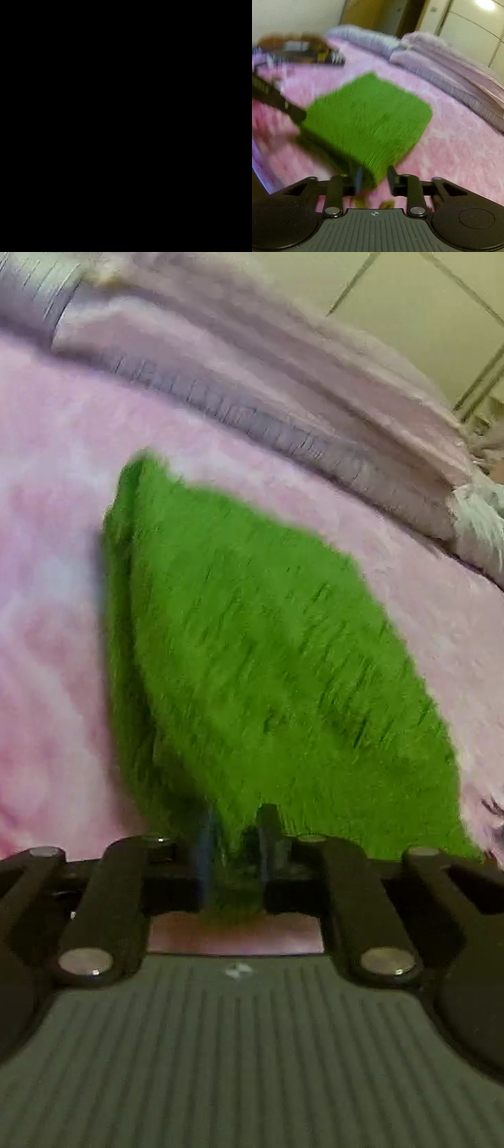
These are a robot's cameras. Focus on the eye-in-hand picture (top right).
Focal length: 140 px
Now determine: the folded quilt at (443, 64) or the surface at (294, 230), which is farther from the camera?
folded quilt at (443, 64)
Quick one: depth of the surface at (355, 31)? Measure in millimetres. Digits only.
868
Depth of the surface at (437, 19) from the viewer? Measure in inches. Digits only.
63.7
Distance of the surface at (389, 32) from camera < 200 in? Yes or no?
Yes.
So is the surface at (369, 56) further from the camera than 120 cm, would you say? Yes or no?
No.
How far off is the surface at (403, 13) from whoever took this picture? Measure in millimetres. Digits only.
2695
